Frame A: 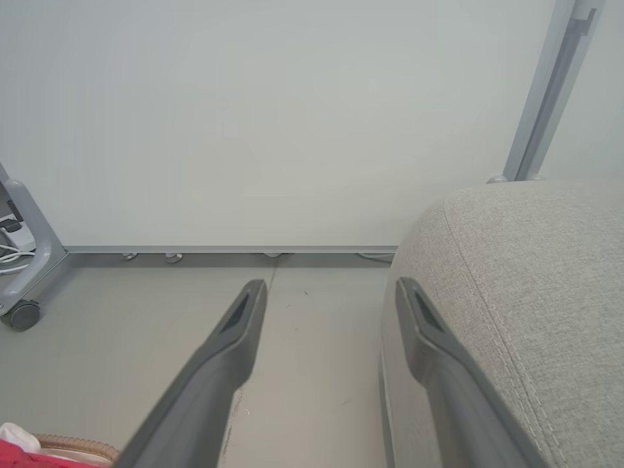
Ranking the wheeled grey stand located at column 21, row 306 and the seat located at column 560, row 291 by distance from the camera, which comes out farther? The wheeled grey stand
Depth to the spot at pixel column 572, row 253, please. 21.5 centimetres
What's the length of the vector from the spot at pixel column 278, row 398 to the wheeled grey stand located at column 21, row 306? 55.1 centimetres
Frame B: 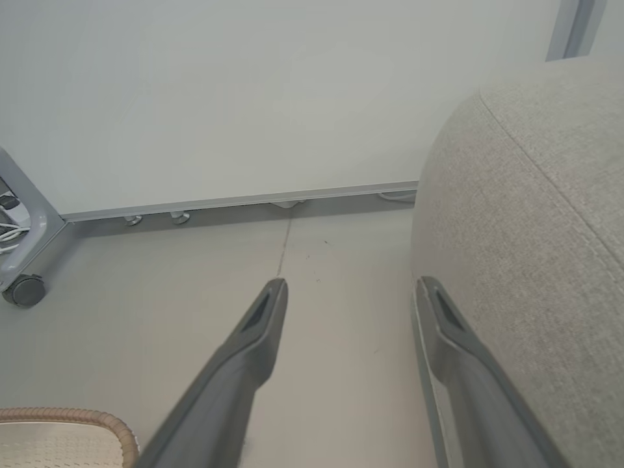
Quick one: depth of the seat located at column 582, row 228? 12.4 centimetres
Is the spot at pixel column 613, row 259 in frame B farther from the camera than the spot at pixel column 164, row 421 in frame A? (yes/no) Yes
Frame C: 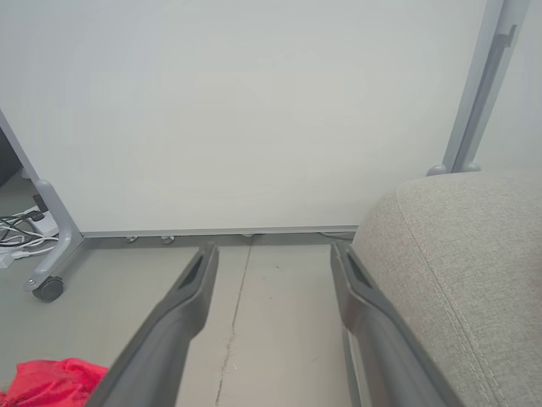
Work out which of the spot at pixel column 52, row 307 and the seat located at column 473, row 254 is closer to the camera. The seat located at column 473, row 254
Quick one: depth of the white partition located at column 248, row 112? 58.3 centimetres
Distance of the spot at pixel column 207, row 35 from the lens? 51.2 centimetres
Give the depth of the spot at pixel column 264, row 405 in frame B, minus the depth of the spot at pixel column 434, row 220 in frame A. 9.4 centimetres
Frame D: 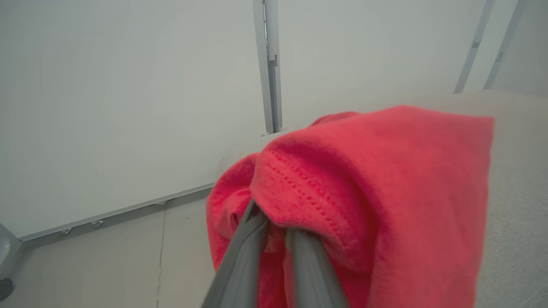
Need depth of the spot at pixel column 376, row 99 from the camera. 94.8 centimetres
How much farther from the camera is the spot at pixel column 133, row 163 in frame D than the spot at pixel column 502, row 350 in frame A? 51.6 centimetres
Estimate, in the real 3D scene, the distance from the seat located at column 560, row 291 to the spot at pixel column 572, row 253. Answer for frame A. 4.3 centimetres
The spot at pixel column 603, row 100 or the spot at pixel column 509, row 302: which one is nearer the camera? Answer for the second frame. The spot at pixel column 509, row 302
